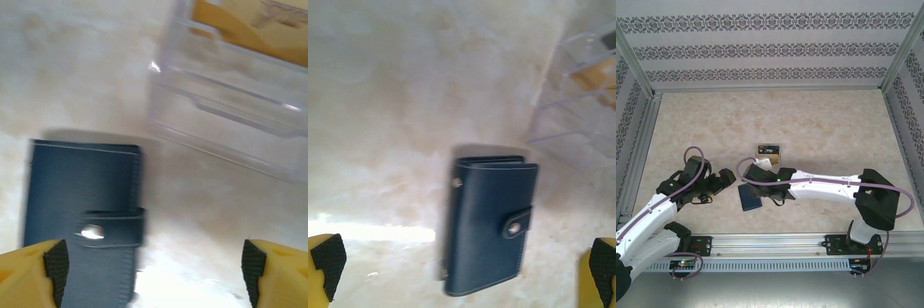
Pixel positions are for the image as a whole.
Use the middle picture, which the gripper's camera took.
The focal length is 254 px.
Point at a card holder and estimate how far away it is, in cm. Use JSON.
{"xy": [489, 224], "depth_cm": 19.3}
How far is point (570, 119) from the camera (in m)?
0.253
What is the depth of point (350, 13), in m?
0.130
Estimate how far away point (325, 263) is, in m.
0.083
